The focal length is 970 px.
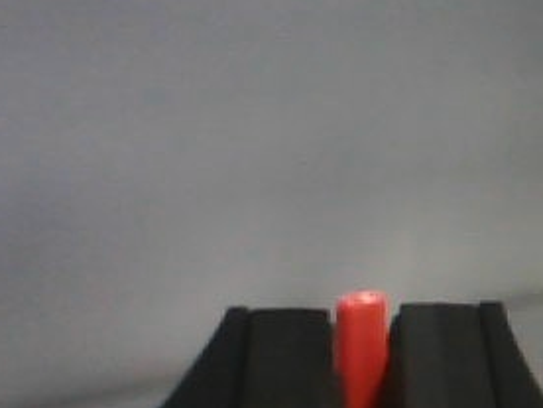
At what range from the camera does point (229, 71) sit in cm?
54.1

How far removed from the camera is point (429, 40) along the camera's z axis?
0.605 metres

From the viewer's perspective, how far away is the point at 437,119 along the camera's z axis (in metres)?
0.626

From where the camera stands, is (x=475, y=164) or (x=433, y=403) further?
(x=475, y=164)

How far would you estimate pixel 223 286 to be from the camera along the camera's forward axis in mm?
578

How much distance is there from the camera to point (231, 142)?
21.79 inches

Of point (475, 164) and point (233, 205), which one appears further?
point (475, 164)

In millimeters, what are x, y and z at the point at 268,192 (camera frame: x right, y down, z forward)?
(-2, -7, 576)

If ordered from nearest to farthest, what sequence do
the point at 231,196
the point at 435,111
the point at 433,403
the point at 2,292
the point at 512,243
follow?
1. the point at 433,403
2. the point at 2,292
3. the point at 231,196
4. the point at 435,111
5. the point at 512,243

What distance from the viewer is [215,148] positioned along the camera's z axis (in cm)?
55.0

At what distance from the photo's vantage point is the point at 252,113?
0.555 meters

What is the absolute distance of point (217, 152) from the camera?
551 mm

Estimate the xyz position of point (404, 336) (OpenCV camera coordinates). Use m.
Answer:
(0.016, 0.016, 0.120)

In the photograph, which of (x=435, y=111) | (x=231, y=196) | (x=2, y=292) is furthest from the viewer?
(x=435, y=111)

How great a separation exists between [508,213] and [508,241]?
0.021 meters

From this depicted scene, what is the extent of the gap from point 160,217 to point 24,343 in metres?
0.094

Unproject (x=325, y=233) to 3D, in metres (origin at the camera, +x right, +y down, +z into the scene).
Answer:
(0.034, 0.019, 0.605)

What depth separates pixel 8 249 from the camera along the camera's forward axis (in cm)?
50.8

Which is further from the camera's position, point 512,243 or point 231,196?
point 512,243

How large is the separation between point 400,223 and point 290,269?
86 millimetres

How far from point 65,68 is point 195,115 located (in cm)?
7.7

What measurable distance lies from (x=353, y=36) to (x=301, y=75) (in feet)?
0.135

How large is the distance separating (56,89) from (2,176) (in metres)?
0.050
